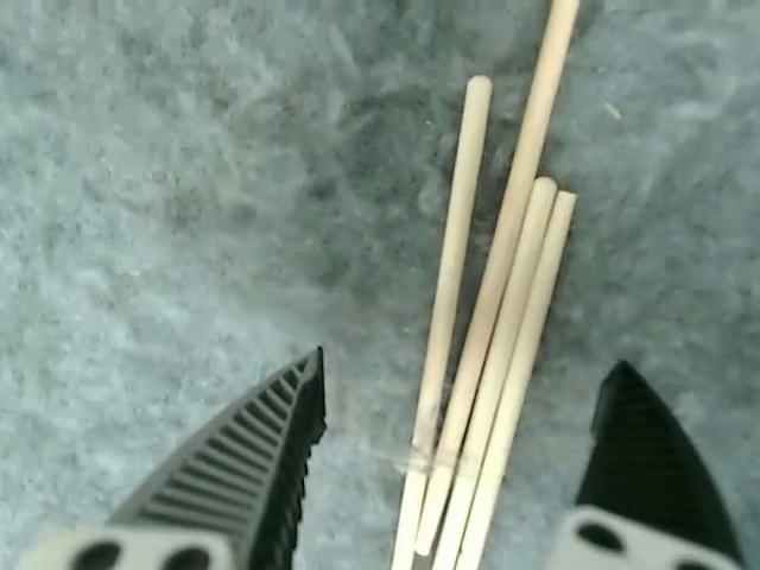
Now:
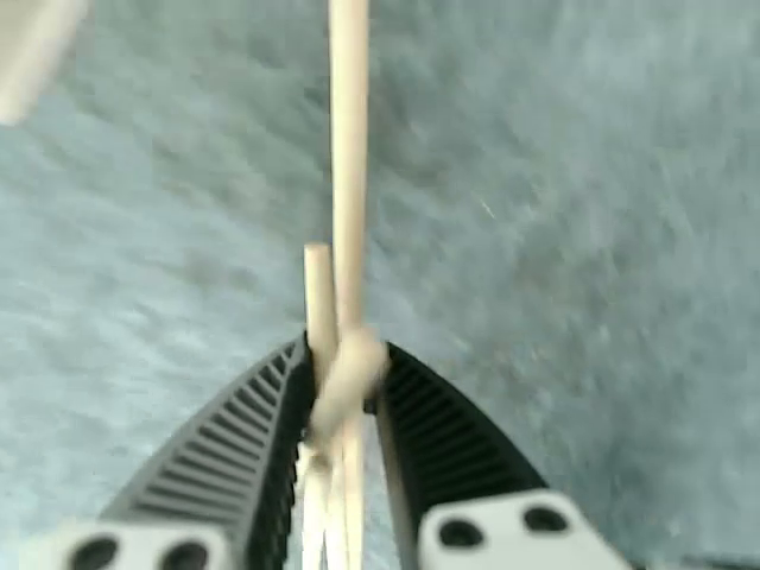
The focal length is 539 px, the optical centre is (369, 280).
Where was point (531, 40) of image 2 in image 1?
out of view
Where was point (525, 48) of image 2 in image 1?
out of view
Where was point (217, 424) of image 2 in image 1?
on the gripper
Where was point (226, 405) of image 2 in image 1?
on the gripper
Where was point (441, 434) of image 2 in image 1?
on the gripper
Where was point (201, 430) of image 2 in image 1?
on the gripper
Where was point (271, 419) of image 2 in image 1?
on the gripper
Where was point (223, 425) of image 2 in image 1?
on the gripper
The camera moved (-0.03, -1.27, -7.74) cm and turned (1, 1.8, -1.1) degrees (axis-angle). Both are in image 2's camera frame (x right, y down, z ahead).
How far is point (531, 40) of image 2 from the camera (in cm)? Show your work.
Match in image 1: out of view, so can't triangulate
Depth ≈ 16.8 cm
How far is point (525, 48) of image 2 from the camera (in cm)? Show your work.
Match in image 1: out of view, so can't triangulate
Depth ≈ 16.9 cm
